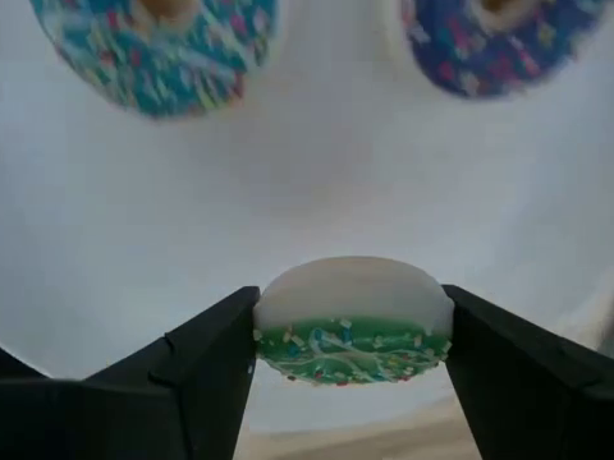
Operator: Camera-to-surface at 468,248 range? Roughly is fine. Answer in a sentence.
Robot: The surface at 468,248 sits 13 cm from the camera.
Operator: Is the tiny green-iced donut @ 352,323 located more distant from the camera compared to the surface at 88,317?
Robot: No.
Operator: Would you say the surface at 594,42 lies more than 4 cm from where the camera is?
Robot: Yes.
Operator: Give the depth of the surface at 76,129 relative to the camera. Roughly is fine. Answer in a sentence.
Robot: From the viewpoint of this photo, the surface at 76,129 is 9 cm away.
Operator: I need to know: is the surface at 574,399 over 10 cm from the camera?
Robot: No.
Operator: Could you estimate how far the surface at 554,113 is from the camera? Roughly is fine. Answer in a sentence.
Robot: Judging by eye, the surface at 554,113 is 10 cm from the camera.
